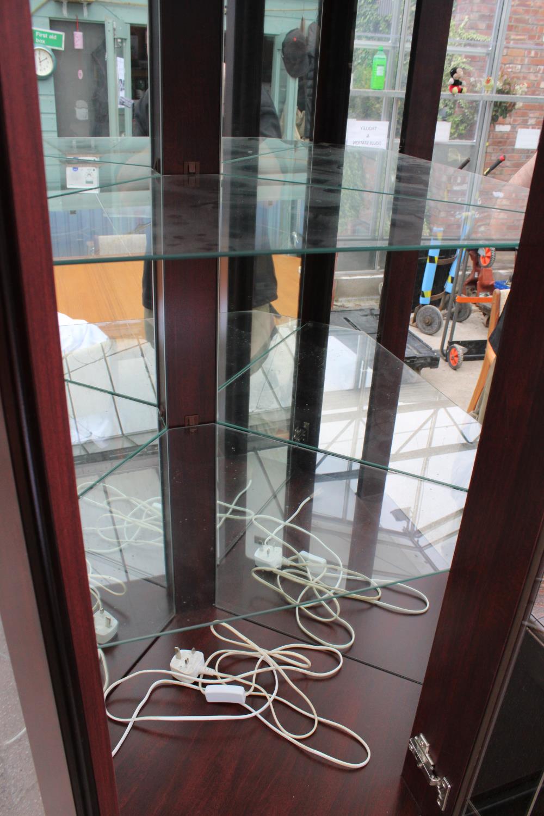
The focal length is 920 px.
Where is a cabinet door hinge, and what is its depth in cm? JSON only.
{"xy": [429, 768], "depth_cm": 108.4}
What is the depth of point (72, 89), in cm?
113.7
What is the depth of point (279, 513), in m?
1.236
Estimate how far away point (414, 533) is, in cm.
119.1
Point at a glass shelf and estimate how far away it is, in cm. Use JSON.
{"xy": [274, 221], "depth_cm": 94.5}
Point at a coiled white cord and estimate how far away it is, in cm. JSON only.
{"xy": [249, 680], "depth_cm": 126.1}
